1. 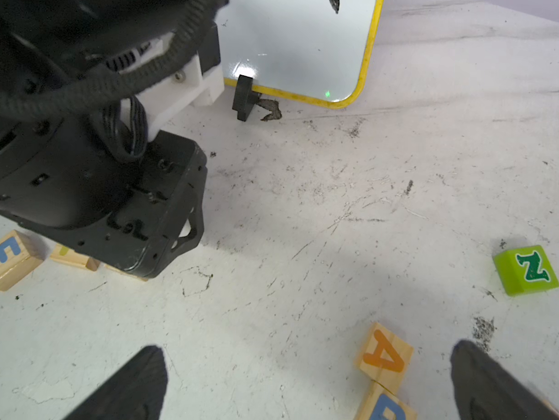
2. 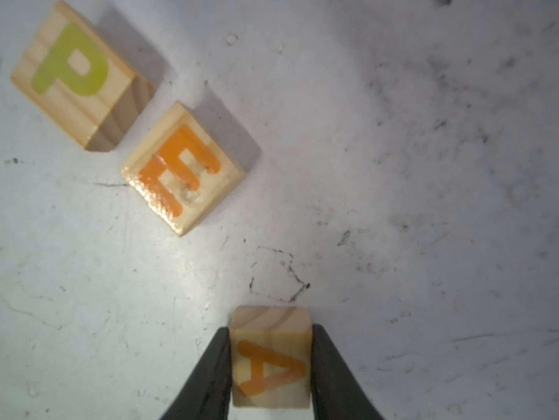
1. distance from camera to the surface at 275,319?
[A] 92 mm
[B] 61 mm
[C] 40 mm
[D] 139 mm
A
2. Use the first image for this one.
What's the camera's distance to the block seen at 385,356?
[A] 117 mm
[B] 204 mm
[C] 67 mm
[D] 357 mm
B
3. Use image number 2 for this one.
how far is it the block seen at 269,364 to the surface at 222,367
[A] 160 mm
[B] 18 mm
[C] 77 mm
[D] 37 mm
B
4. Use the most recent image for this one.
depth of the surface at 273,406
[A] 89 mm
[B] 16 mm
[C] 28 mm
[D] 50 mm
A
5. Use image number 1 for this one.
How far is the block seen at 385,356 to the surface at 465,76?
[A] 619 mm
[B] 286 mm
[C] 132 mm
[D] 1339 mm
B
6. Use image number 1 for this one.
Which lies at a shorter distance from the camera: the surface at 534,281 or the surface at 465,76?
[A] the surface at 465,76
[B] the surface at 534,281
B
